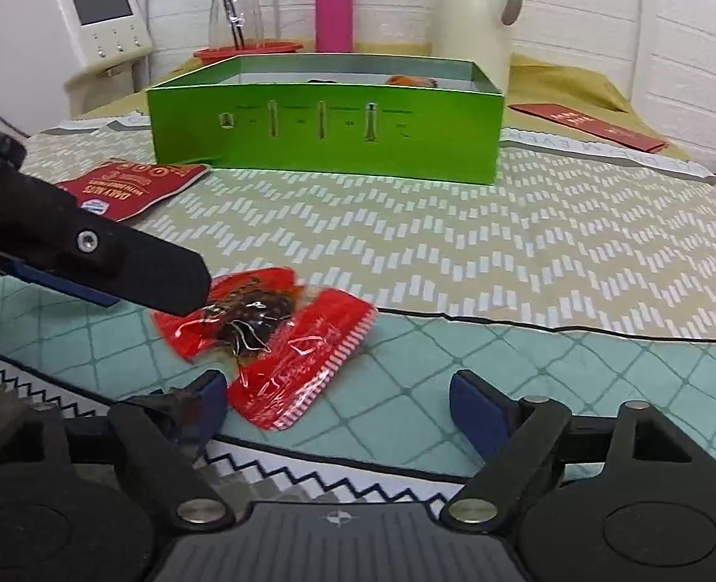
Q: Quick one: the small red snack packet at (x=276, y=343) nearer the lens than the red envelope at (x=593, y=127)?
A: yes
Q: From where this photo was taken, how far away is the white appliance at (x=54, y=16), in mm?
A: Close to 564mm.
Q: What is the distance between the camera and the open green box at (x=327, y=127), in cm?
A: Depth: 32.4cm.
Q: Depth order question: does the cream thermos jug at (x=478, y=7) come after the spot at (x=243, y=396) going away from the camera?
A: yes
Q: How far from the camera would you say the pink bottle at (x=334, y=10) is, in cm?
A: Maybe 65.2cm.
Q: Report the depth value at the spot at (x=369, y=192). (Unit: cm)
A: Roughly 31.7cm from the viewpoint.
